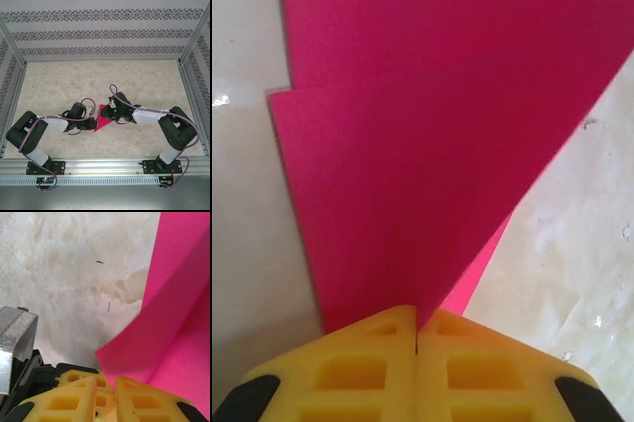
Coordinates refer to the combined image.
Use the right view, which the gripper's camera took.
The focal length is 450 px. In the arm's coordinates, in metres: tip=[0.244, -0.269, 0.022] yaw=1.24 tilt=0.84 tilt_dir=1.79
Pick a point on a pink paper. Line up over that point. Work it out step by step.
Pink paper: at (455, 61)
Spot straight below the gripper: (391, 317)
Error right in the picture ≈ 0.013 m
Error up in the picture ≈ 0.057 m
Picture right, in the arm's axes = (cos(yaw), sin(yaw)) = (cos(1.24), sin(1.24)) = (0.325, 0.946)
Picture up, in the arm's axes = (-sin(yaw), cos(yaw)) = (-0.946, 0.325)
Move = error right · picture right + error up · picture up = 0.013 · (0.325, 0.946) + 0.057 · (-0.946, 0.325) = (-0.050, 0.031) m
Goal = tip + move = (0.244, -0.269) + (-0.050, 0.031) = (0.194, -0.238) m
Distance to move = √((-0.050)² + 0.031²) = 0.059 m
Lined up before the move (within 0.02 m)? 0.059 ≥ 0.02, so no
